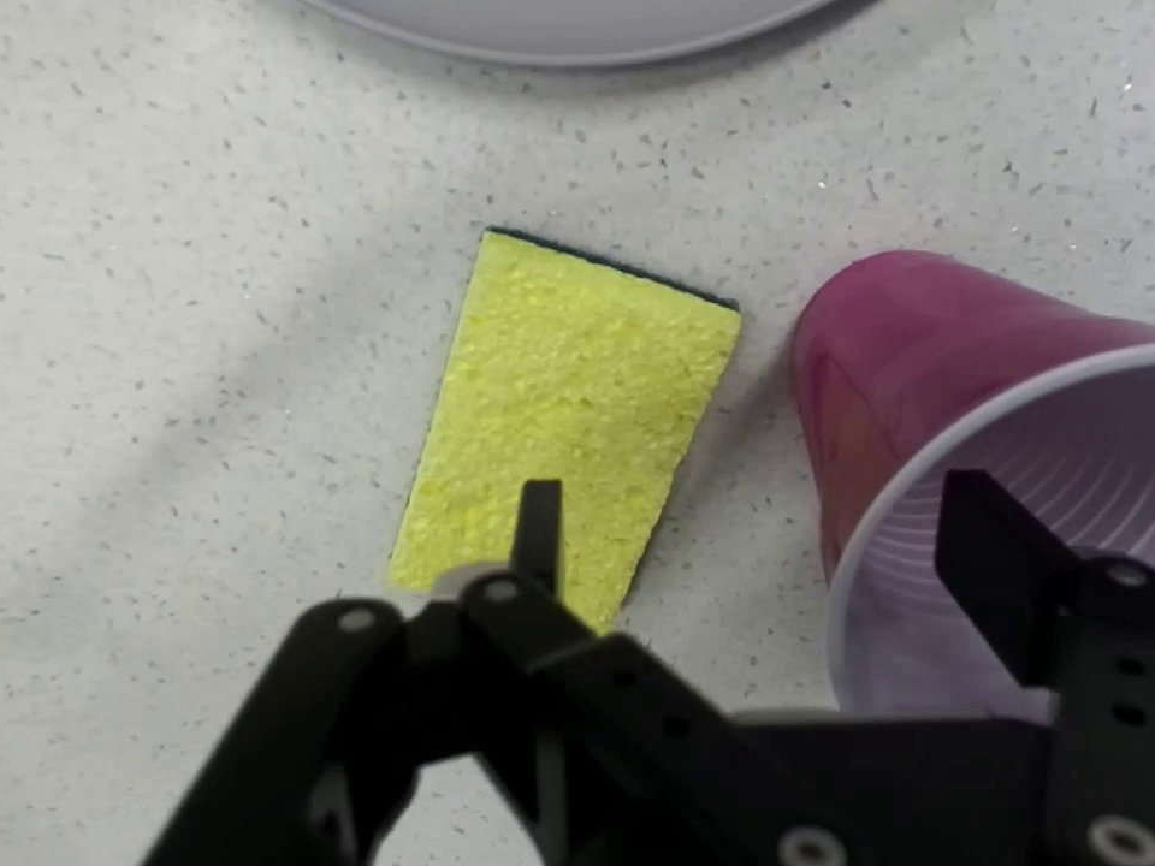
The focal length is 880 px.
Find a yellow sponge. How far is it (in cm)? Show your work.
Position in the image: (572, 398)
Edge pixels: (435, 405), (674, 475)
Size in pixels = √((674 − 435)² + (475 − 405)²) = 249 px
Physical size ≈ 6.7 cm
Distance from the camera = focal length × physical size ÷ size in pixels = 880 × 6.7 ÷ 249 = 23.7 cm
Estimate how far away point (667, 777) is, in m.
0.077
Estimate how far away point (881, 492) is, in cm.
13.1
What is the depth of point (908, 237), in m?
0.233
